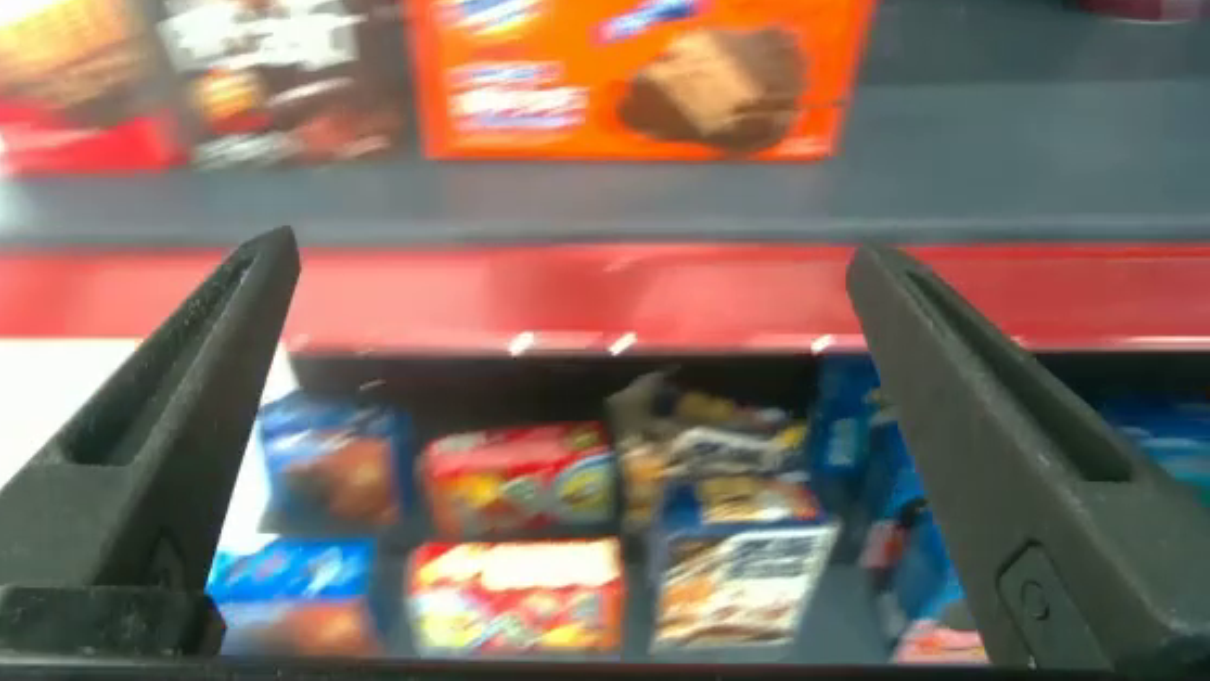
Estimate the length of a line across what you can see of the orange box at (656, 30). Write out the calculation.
Actual size ≈ 17.4 cm
Edges: (413, 30), (864, 30)
Apparent size = 864 - 413 = 451 px
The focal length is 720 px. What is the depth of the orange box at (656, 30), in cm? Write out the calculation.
Distance from the camera = focal length * actual size / apparent size = 720 * 17.4 / 451 = 27.8 cm
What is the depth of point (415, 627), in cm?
52.6
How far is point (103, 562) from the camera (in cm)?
6.9
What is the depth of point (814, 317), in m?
0.27
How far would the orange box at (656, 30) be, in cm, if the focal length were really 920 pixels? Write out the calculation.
Distance from the camera = focal length * actual size / apparent size = 920 * 17.4 / 451 = 35.5 cm
